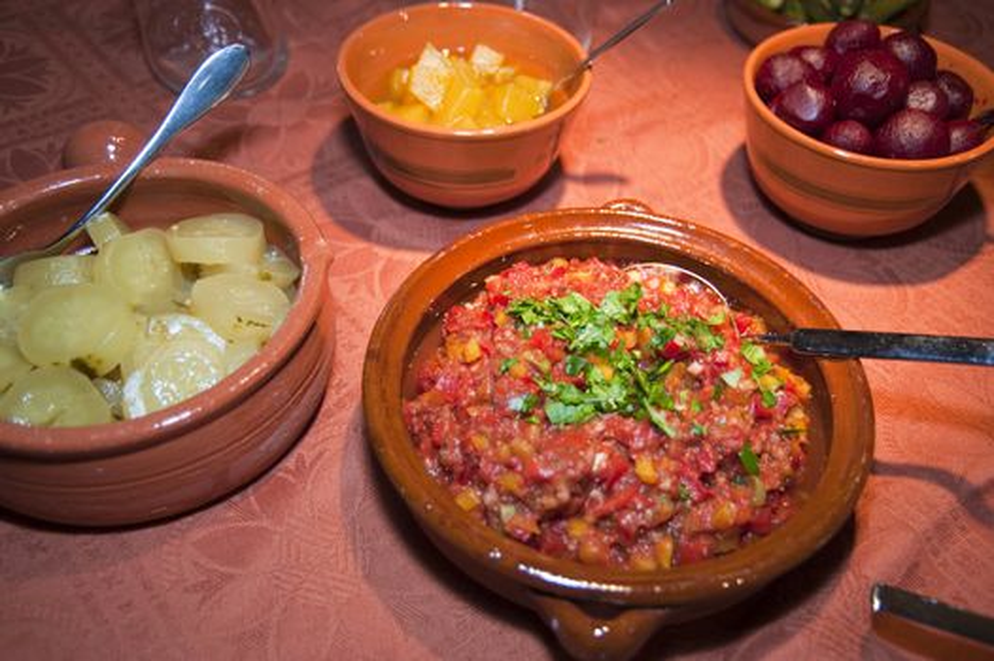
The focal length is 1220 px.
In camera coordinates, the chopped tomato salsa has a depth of 47.4 centimeters.
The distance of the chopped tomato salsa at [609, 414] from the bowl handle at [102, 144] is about 26.6 centimeters.
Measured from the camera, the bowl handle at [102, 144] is 55.6 centimeters away.
